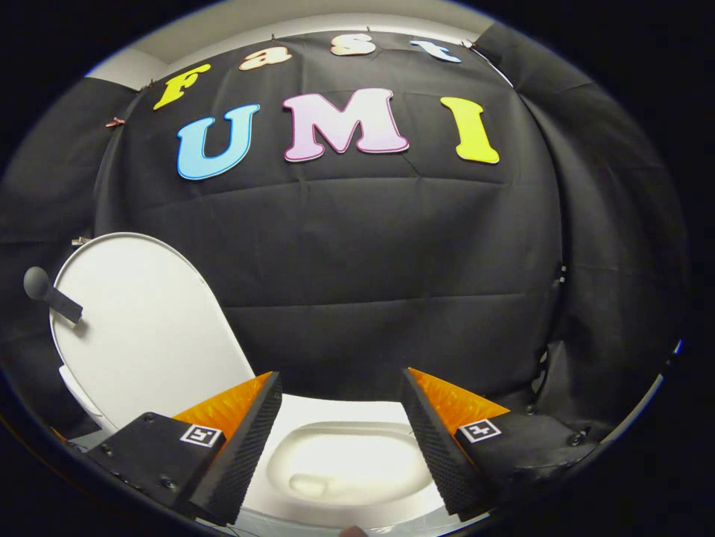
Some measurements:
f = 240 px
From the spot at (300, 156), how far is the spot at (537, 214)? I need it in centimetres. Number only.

76.0

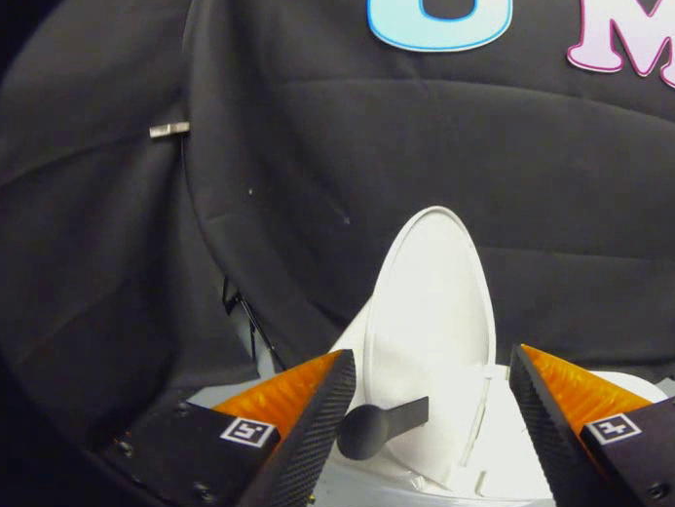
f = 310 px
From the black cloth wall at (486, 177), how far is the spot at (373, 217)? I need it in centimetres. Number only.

31.0

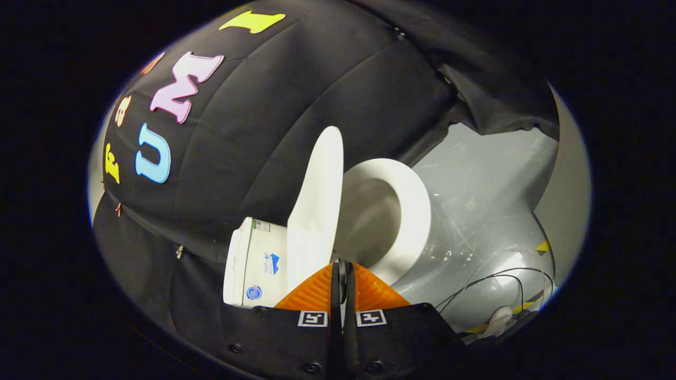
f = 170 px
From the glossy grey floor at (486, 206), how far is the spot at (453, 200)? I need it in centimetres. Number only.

18.0

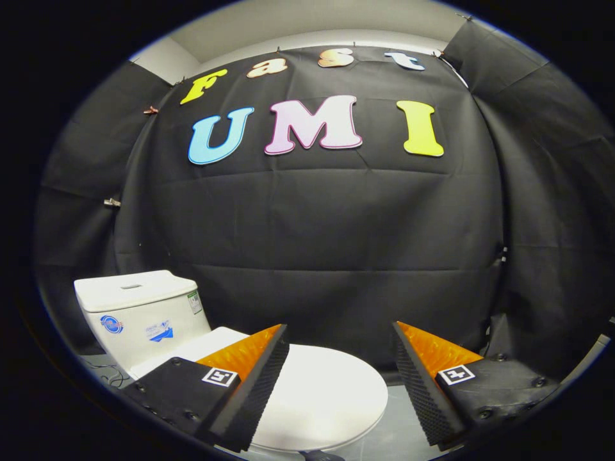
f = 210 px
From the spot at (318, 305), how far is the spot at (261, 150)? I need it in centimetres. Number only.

67.0

